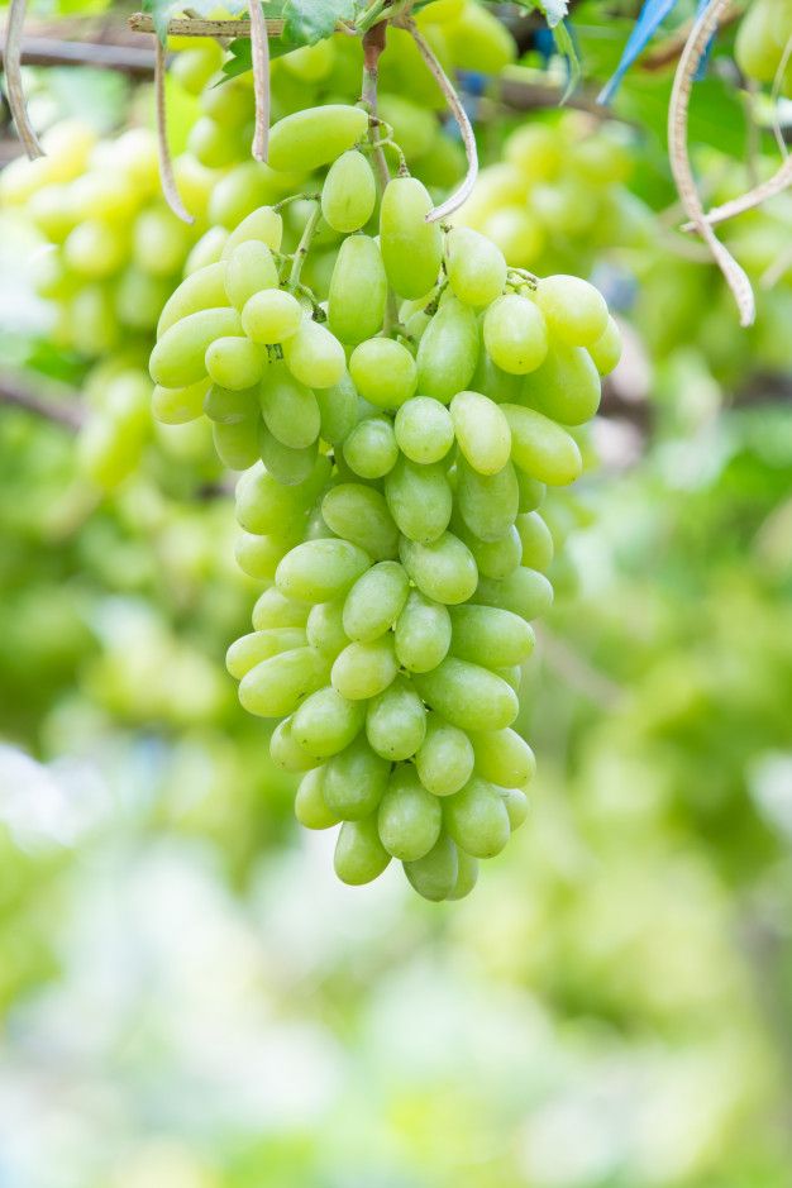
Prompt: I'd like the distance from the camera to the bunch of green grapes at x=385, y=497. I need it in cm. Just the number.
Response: 59.6

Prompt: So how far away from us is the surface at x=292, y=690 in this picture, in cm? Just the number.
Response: 60.5

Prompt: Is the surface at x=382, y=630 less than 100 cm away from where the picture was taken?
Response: yes

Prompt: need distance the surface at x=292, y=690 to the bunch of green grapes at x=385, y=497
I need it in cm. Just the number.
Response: 6.2

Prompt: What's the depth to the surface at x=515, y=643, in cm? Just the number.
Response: 59.3

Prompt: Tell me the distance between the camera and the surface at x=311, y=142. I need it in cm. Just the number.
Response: 59.7

